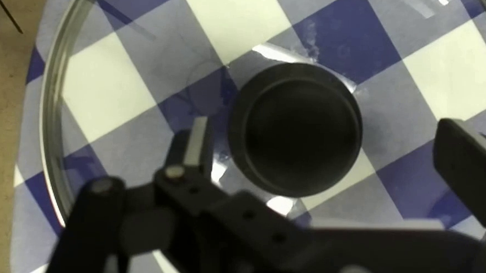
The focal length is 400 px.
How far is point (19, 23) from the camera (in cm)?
91.9
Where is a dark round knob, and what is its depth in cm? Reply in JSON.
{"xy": [295, 128], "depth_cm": 16.2}
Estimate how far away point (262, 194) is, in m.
0.214
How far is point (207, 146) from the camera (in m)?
0.133
